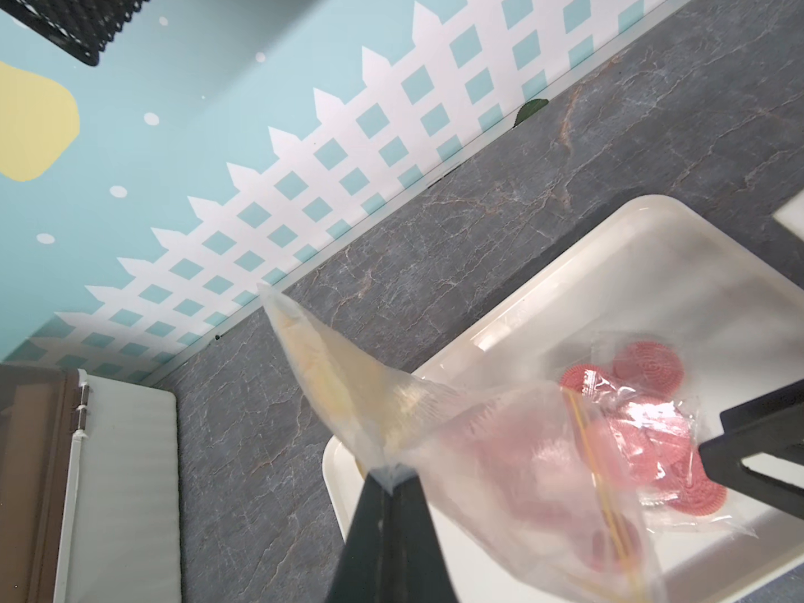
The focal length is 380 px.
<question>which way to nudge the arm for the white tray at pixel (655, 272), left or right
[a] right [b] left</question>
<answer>[a] right</answer>
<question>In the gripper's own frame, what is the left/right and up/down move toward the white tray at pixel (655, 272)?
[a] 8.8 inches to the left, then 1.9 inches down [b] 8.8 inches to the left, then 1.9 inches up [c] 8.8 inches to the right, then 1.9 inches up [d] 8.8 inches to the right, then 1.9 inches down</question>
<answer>[d] 8.8 inches to the right, then 1.9 inches down</answer>
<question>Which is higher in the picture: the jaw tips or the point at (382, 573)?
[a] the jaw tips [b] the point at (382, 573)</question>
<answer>[a] the jaw tips</answer>
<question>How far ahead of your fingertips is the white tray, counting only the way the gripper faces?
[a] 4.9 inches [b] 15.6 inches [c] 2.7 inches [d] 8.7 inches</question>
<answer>[d] 8.7 inches</answer>
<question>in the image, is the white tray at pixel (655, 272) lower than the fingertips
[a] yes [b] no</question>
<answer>[b] no</answer>
